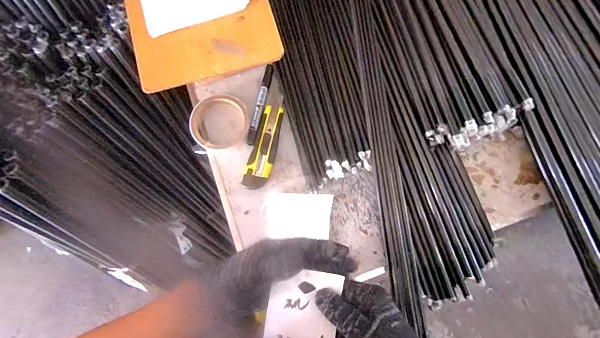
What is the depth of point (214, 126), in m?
0.51
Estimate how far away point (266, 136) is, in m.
0.51
